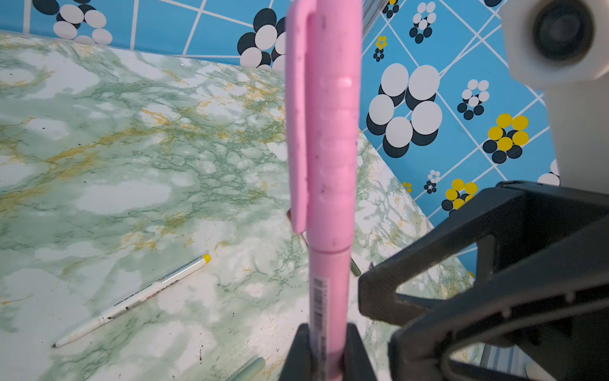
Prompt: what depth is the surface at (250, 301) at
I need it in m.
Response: Estimated at 0.307 meters.

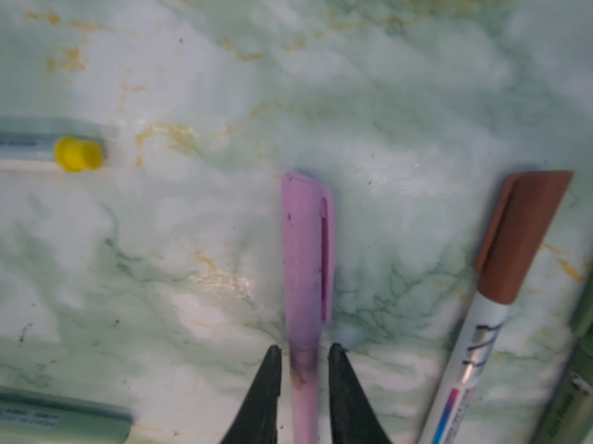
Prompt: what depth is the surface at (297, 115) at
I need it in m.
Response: Estimated at 0.079 meters.

